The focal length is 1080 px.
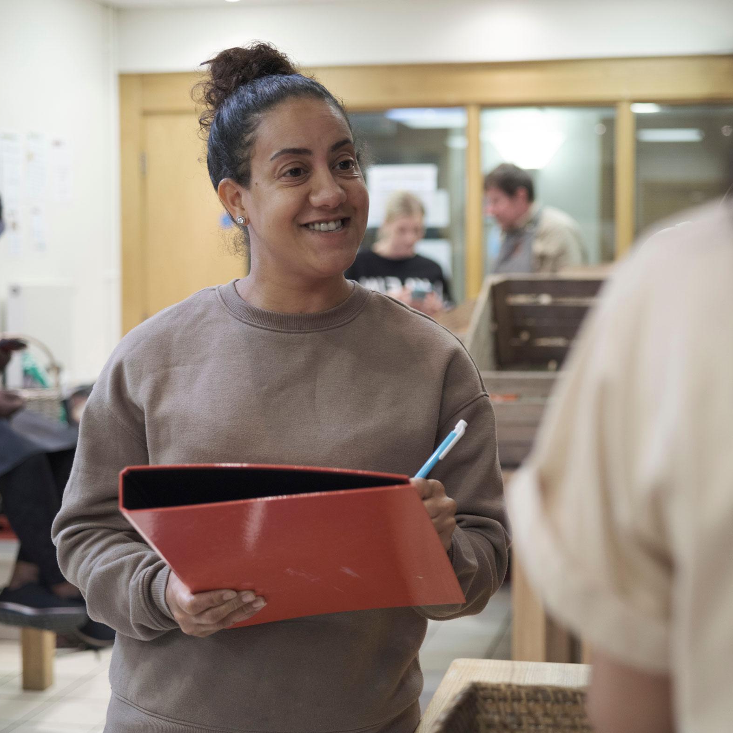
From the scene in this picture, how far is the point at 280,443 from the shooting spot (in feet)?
4.31

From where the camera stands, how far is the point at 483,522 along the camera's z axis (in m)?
1.34

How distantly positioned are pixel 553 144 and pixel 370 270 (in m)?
1.78

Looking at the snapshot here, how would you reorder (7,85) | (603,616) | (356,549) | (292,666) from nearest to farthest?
1. (603,616)
2. (356,549)
3. (292,666)
4. (7,85)

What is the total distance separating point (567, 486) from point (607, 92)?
19.8 feet

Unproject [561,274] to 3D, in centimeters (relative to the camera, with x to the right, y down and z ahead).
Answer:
(72, -34, 401)

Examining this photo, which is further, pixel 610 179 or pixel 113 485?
pixel 610 179

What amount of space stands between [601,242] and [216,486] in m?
5.52

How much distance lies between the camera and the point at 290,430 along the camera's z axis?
1320 mm

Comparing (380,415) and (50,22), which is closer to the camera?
(380,415)

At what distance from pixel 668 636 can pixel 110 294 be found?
6355 mm

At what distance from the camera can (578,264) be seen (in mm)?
5336

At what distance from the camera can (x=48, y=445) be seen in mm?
3804

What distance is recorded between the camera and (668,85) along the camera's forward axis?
241 inches

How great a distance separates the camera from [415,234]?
521cm

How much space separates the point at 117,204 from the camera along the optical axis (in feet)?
22.0

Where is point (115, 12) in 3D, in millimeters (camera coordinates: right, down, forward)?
(-1535, -2171, 6610)

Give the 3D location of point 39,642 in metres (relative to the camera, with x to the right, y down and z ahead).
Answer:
(-1.14, 0.96, 3.82)

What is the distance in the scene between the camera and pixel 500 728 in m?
1.07

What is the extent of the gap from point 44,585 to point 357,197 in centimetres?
264

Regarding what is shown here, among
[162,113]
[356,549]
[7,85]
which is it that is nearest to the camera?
[356,549]

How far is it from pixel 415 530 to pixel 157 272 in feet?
19.6
